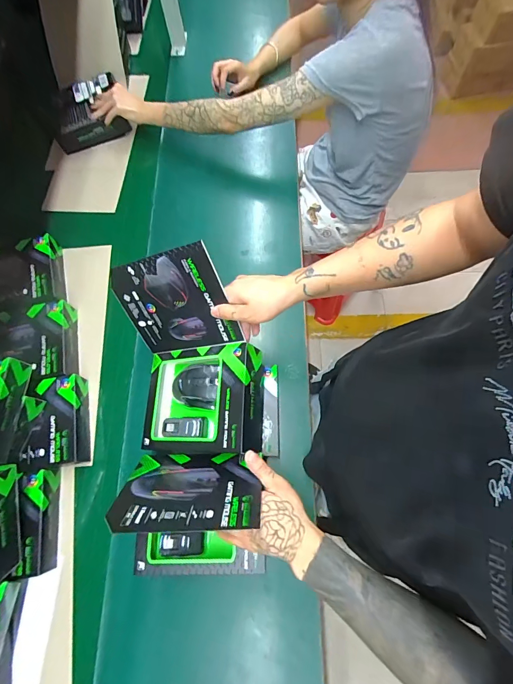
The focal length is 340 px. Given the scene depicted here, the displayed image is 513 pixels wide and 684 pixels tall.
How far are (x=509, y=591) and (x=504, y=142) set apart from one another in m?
0.341

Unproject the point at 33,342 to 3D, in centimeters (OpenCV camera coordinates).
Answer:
(-42.6, 0.2, 65.2)

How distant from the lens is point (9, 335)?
0.655 metres

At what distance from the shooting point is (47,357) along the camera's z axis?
64.0cm

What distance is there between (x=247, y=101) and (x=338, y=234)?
440 mm

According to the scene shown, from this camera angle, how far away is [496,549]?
19.7 centimetres

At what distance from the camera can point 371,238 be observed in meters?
0.424

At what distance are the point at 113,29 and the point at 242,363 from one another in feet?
3.091

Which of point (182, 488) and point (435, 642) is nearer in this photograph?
point (435, 642)

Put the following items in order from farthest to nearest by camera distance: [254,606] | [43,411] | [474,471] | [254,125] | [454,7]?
[454,7] > [254,125] > [43,411] > [254,606] > [474,471]

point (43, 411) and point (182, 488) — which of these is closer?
point (182, 488)

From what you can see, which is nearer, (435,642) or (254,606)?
(435,642)

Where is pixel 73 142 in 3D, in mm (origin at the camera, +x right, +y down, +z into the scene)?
(-447, -487, 836)

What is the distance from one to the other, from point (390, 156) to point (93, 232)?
722 millimetres

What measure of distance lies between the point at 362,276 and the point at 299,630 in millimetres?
541

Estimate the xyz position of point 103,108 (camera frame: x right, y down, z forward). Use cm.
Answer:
(-36.0, -54.9, 80.3)

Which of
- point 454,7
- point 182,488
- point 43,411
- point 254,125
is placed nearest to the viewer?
point 182,488

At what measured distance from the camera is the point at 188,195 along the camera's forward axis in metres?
0.810

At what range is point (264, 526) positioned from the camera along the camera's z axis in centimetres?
41.8

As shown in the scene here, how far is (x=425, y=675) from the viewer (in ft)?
0.997

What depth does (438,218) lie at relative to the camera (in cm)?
38.5

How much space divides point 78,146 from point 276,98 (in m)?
0.505

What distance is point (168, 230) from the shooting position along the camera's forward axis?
804 mm
